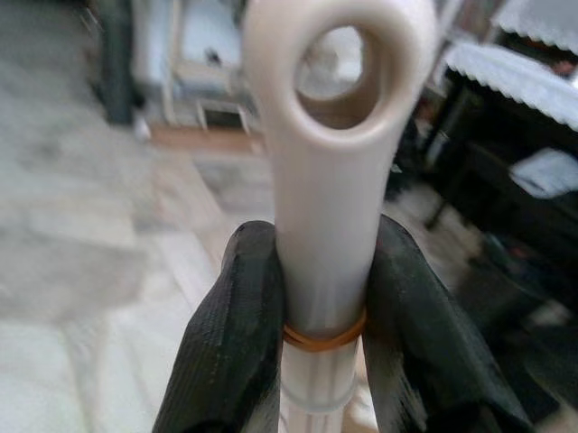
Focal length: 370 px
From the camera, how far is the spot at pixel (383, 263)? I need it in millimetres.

About 72 mm.

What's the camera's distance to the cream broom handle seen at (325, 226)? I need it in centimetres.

About 6.6 cm.

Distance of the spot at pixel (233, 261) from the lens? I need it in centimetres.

About 7.2 cm.

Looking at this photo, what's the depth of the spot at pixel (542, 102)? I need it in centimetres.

About 132.9 cm.

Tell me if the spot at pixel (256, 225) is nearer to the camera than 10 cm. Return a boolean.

True

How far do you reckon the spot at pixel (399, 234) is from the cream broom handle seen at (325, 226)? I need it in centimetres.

About 2.3 cm.

